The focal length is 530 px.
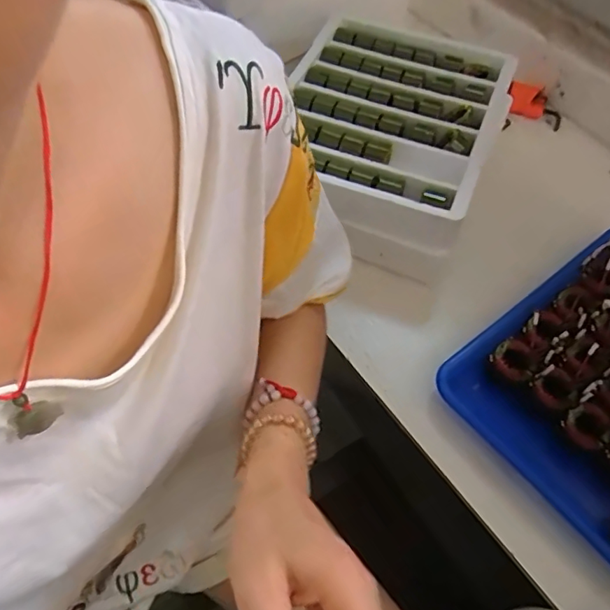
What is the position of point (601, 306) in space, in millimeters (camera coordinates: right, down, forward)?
(286, 2, 506)

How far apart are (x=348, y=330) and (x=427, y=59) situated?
384 millimetres

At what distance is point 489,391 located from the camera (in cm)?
50.8

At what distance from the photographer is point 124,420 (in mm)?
286

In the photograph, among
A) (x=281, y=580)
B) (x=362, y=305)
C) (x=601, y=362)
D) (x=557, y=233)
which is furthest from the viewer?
(x=557, y=233)

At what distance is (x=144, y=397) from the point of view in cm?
28.6

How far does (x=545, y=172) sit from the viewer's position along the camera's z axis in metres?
0.711

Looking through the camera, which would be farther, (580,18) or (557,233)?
(580,18)

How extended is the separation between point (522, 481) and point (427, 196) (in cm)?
28.9

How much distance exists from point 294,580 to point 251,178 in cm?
20.8

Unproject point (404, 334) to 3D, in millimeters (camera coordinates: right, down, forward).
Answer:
(107, 32, 564)

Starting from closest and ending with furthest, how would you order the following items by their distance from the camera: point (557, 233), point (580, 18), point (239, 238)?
point (239, 238), point (557, 233), point (580, 18)

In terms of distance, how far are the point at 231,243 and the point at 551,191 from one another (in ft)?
1.812

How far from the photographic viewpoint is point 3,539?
0.848 ft

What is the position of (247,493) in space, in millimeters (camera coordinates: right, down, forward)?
(-32, 107, 296)

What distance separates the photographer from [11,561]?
0.267 meters

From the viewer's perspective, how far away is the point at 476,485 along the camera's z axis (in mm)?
469

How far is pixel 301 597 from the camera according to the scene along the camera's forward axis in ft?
0.862

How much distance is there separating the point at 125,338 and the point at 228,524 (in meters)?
0.321

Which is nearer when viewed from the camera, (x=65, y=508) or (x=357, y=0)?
(x=65, y=508)

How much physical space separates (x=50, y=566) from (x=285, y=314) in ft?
0.744

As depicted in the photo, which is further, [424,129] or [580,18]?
[580,18]

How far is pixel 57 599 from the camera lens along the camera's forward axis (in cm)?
37.7
